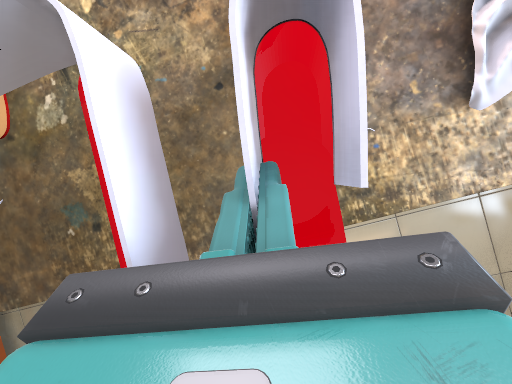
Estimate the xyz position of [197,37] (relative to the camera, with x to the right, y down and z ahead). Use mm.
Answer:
(-59, -156, 242)

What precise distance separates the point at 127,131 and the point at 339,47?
0.13m

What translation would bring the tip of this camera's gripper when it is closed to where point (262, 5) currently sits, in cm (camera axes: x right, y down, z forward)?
(0.1, -9.6, -1.7)

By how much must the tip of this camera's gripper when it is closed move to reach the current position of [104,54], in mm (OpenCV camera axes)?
(-89, -70, -15)

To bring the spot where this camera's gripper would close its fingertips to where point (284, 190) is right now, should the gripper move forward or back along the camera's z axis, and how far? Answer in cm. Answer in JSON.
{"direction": "back", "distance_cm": 3.8}

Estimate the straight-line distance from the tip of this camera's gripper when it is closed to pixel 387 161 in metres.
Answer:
0.14

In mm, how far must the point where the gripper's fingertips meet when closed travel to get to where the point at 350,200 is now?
120

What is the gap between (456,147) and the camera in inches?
8.54

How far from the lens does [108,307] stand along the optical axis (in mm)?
61

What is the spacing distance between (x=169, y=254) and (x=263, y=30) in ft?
0.52

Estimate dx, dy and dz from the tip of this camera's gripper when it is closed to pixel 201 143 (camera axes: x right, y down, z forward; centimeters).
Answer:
(-5.9, -4.1, 9.5)

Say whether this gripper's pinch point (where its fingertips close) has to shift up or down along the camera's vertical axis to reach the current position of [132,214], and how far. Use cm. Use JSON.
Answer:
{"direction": "down", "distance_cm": 2.2}

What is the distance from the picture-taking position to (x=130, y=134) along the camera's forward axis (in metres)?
0.14

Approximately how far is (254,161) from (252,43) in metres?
0.08

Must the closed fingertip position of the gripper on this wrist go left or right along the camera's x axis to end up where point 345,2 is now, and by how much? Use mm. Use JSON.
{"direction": "right", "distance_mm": 38}

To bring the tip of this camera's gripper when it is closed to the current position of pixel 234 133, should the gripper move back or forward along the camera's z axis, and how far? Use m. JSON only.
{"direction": "forward", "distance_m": 0.090}

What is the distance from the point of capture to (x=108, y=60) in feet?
0.46

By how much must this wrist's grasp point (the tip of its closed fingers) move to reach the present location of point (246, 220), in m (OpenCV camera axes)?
(-0.006, 0.022, -0.051)

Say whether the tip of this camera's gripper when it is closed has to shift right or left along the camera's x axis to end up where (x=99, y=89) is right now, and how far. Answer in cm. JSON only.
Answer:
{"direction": "left", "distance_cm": 8.4}

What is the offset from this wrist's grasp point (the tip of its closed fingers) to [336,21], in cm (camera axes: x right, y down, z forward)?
(4.0, -8.1, -2.5)
